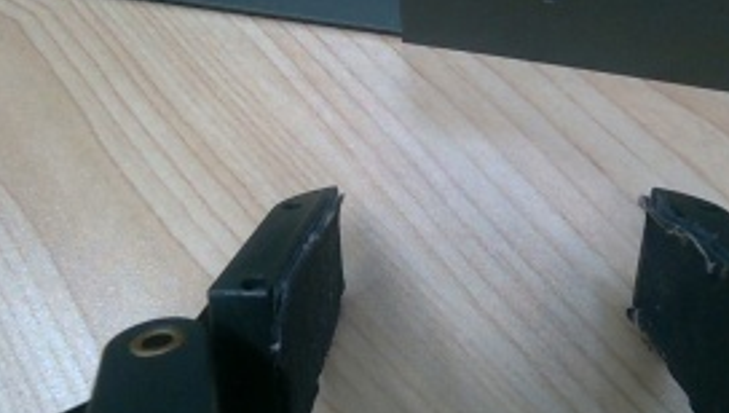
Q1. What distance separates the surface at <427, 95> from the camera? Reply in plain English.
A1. The surface at <427, 95> appears at a camera distance of 0.133 m.

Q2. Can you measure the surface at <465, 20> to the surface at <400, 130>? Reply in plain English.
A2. The 3D distance between the surface at <465, 20> and the surface at <400, 130> comes to 0.029 m.

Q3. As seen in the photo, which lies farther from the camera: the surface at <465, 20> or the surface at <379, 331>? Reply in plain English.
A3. Looking at the surface at <465, 20> and the surface at <379, 331>, the one further back is the surface at <465, 20>.

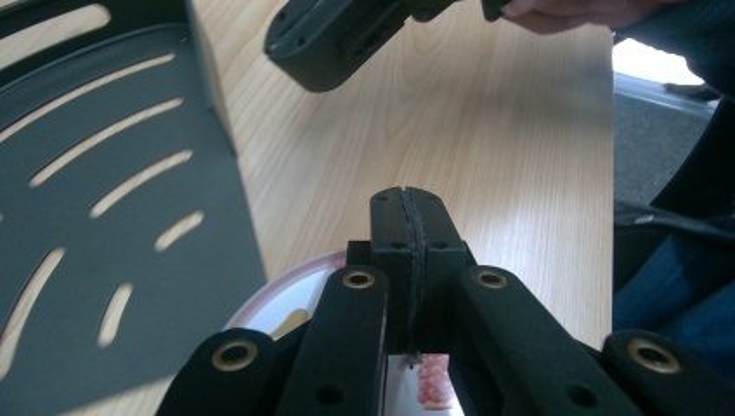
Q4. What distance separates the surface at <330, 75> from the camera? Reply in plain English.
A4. The surface at <330, 75> appears at a camera distance of 0.123 m.

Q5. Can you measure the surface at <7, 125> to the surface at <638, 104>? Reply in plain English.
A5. The 3D distance between the surface at <7, 125> and the surface at <638, 104> comes to 1.176 m.

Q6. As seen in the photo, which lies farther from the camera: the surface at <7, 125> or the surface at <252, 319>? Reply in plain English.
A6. Looking at the surface at <7, 125> and the surface at <252, 319>, the one further back is the surface at <7, 125>.

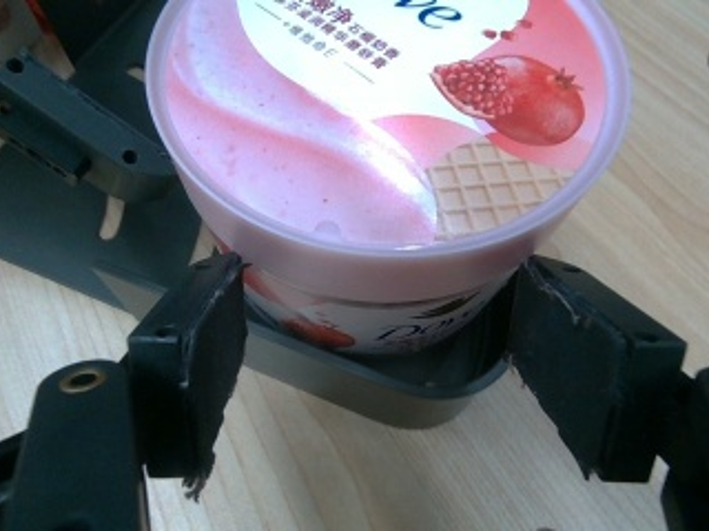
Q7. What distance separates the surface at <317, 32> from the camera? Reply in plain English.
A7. The surface at <317, 32> appears at a camera distance of 0.087 m.

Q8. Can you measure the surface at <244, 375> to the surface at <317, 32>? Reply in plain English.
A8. The 3D distance between the surface at <244, 375> and the surface at <317, 32> comes to 0.114 m.

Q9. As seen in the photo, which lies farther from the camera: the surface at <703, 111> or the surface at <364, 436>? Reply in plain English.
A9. Looking at the surface at <703, 111> and the surface at <364, 436>, the one further back is the surface at <703, 111>.

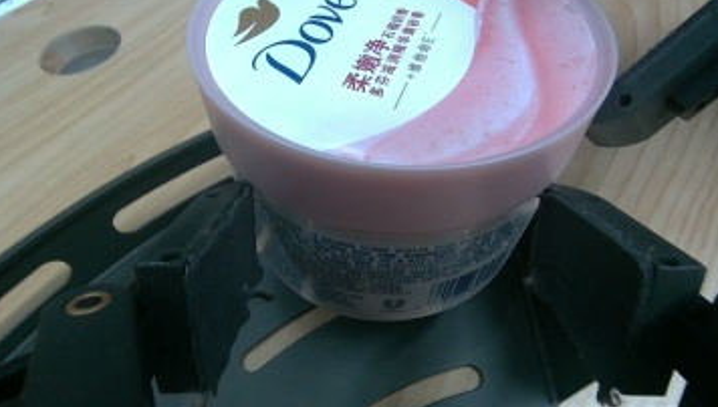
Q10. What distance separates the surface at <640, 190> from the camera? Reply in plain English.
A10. The surface at <640, 190> appears at a camera distance of 0.187 m.

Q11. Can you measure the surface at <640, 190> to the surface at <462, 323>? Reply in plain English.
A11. The 3D distance between the surface at <640, 190> and the surface at <462, 323> comes to 0.101 m.

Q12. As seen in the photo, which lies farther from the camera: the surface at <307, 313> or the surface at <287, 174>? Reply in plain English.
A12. Looking at the surface at <307, 313> and the surface at <287, 174>, the one further back is the surface at <307, 313>.

